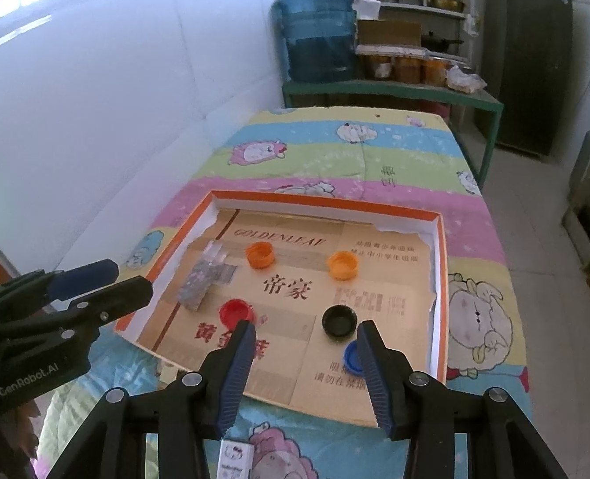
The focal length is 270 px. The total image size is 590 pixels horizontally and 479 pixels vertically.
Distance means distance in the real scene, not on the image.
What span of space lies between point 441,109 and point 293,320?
151.6 cm

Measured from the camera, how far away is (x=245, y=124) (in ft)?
2.21

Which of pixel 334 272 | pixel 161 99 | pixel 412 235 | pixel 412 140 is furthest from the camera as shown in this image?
pixel 412 140

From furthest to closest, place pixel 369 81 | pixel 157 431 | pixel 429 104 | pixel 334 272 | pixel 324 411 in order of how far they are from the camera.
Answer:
pixel 429 104, pixel 369 81, pixel 334 272, pixel 324 411, pixel 157 431

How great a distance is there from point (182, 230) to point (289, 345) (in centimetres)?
19.5

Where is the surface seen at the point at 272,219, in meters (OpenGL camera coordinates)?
(-0.029, 0.026, -0.351)

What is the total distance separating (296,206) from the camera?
338mm

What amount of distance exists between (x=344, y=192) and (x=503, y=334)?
270 millimetres

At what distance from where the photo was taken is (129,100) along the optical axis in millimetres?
317

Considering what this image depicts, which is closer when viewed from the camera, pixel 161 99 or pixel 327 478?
pixel 327 478

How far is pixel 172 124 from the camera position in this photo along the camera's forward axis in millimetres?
423

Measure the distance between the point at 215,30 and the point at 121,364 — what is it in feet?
2.15

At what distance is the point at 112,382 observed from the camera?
0.690 feet

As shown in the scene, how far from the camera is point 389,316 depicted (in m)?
0.23

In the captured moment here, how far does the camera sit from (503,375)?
166mm

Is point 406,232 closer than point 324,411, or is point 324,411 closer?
point 324,411

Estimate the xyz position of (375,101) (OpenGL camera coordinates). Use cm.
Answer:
(34.7, 61.9, -105.9)

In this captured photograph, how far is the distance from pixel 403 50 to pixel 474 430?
106.2 cm

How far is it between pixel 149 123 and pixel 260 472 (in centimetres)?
47.7

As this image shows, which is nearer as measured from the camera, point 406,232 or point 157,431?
point 157,431

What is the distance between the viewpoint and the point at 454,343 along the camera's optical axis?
201 mm

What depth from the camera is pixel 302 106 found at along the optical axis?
1.00 m

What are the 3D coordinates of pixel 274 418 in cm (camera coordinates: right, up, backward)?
(-1.8, -14.0, -18.1)
